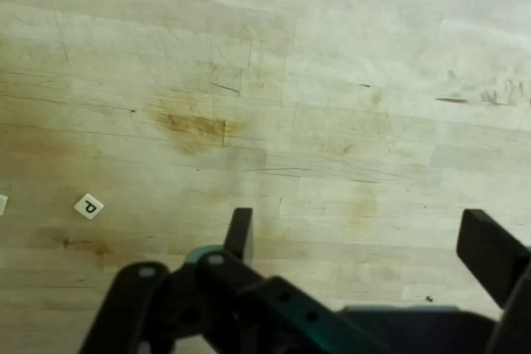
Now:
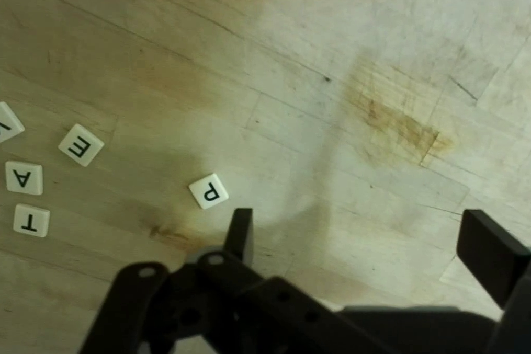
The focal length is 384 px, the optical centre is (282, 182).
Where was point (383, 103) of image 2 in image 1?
[177, 113]
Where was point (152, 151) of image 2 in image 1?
[40, 192]
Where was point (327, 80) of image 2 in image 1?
[133, 111]
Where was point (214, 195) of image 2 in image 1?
[93, 207]
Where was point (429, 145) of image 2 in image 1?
[223, 130]
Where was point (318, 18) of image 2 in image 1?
[108, 75]
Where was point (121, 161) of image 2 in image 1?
[23, 205]
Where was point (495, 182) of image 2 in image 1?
[281, 140]
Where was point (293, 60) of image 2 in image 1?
[104, 106]
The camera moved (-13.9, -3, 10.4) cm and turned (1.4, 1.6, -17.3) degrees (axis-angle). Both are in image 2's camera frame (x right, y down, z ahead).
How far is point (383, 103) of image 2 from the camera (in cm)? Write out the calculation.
Same point in image 1: (177, 113)
Lens distortion: small
With the camera's turn undone = (177, 113) rotated by (-1.4, -1.6, 17.3) degrees = (190, 92)
Shift in x = 190 - 383 = -193 px
Pixels from centre = 190 - 282 = -92 px
Depth = (focal length * move right - pixels from centre * move ahead) / shift = (384 * (-13.9) - (-92) * 10.4) / (-193) = (-5337.6 - (-956.8)) / (-193) = -4380.8 / (-193) = 22.7 cm
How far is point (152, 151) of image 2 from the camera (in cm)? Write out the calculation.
Same point in image 1: (40, 192)
Lens distortion: small
With the camera's turn undone = (40, 192) rotated by (-1.4, -1.6, 17.3) degrees = (32, 126)
Shift in x = 32 - 152 = -120 px
Pixels from centre = 32 - 282 = -250 px
Depth = (focal length * move right - pixels from centre * move ahead) / shift = (384 * (-13.9) - (-250) * 10.4) / (-120) = (-5337.6 - (-2600)) / (-120) = -2737.6 / (-120) = 22.8 cm
